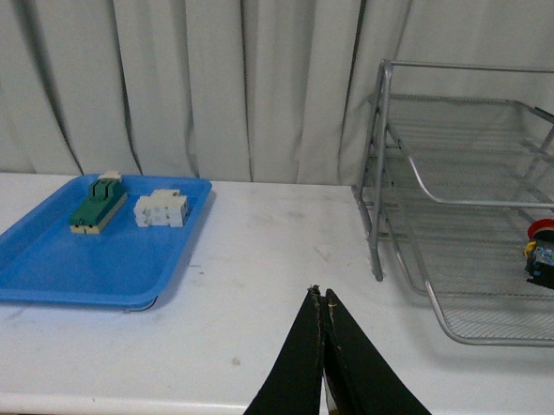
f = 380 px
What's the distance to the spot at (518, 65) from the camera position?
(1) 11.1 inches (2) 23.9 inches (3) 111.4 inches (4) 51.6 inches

2

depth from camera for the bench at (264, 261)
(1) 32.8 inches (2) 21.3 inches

2

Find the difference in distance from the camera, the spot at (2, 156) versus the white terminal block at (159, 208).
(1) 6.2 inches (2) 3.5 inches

1

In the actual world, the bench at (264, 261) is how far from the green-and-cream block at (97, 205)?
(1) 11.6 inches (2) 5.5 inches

1

